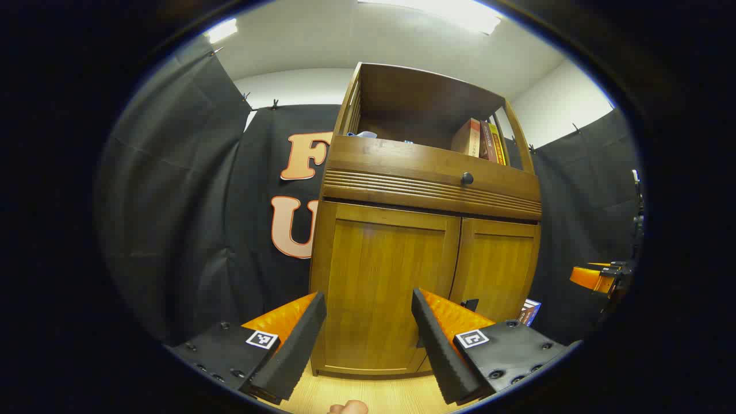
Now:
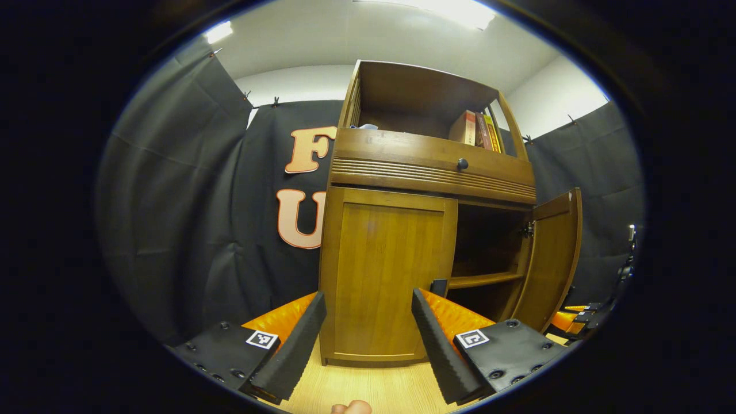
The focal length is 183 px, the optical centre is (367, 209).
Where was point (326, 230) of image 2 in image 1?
[316, 246]
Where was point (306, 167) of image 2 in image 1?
[302, 173]
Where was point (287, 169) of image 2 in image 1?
[283, 175]
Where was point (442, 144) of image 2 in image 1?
[445, 155]
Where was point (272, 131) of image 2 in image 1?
[270, 135]
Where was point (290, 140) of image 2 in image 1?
[287, 145]
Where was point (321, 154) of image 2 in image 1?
[318, 161]
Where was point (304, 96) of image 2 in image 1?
[304, 100]
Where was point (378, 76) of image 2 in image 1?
[379, 79]
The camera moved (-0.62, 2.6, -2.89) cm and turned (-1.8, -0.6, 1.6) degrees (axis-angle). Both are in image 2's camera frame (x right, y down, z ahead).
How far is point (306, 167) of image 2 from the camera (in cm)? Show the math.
In image 1: (302, 173)
Lens distortion: too large to triangulate
Depth ≈ 87.8 cm
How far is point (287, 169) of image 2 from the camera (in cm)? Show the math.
In image 1: (283, 175)
Lens distortion: too large to triangulate
Depth ≈ 87.8 cm
